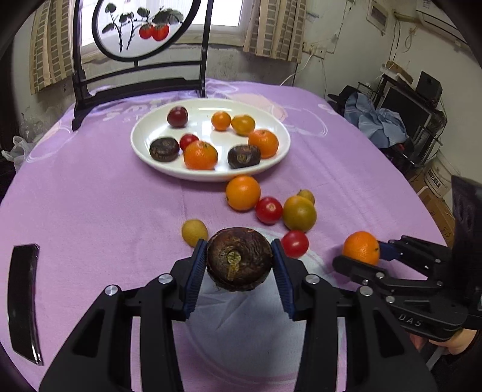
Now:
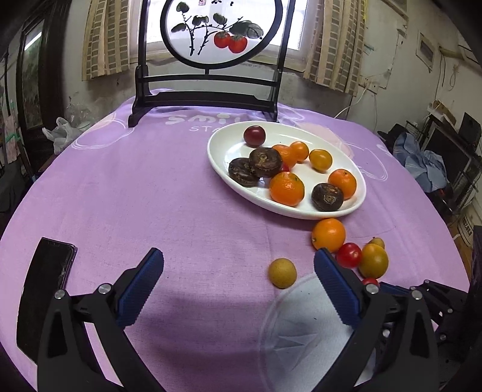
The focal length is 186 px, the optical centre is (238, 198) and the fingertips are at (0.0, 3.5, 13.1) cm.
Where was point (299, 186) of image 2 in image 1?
[209, 151]
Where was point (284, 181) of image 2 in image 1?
[194, 150]
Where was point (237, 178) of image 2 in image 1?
[156, 156]
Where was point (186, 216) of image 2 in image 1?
[116, 196]
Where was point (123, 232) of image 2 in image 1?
[69, 221]
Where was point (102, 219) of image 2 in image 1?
[54, 216]
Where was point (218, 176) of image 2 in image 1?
[139, 158]
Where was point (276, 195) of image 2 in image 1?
[189, 164]
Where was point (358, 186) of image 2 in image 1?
[281, 142]
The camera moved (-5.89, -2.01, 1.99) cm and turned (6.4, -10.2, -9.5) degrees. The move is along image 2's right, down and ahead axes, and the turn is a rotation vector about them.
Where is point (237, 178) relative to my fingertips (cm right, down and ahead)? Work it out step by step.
Same point in image 1: (156, 156)
Lens distortion: too large to triangulate
Estimated depth ≈ 23.0 cm
Right of the camera = (x - centre x) * depth / focal length = (237 - 238) * 23.0 / 186 = -0.1 cm
Down from the camera = (y - centre y) * depth / focal length = (178 - 198) * 23.0 / 186 = -2.5 cm
Offset = (right, down, depth) - fingertips = (-0.1, -2.5, 23.0) - (0.0, 3.5, 13.1) = (-0.1, -6.0, 9.9) cm
Is that point where the fingertips would close? no
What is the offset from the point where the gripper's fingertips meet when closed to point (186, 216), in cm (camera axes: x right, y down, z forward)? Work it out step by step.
Same point in image 1: (116, 196)
Lens distortion: too large to triangulate
Estimated depth ≈ 20.2 cm
Right of the camera ≈ -5.8 cm
Down from the camera ≈ 2.0 cm
Offset = (right, down, depth) - fingertips = (-5.8, 2.0, 20.2) - (0.0, 3.5, 13.1) = (-5.8, -1.5, 7.1) cm
Is that point where the fingertips would close? no
